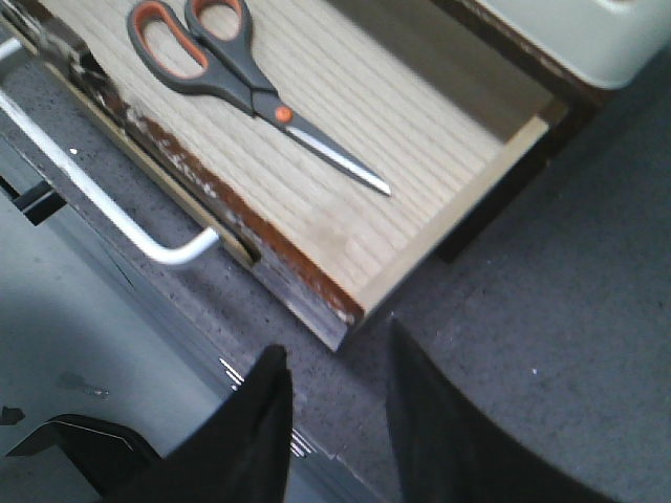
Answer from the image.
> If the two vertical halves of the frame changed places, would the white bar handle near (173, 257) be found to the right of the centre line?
yes
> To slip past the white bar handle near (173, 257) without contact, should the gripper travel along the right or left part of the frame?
right
